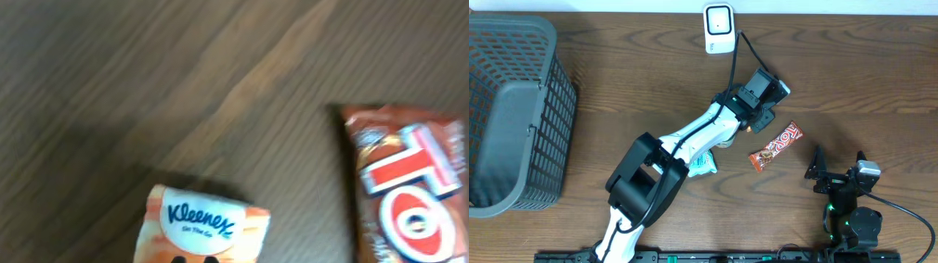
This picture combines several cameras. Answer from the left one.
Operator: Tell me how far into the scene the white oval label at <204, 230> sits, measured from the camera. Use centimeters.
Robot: 12.2cm
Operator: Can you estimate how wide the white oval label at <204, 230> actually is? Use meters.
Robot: 0.034m
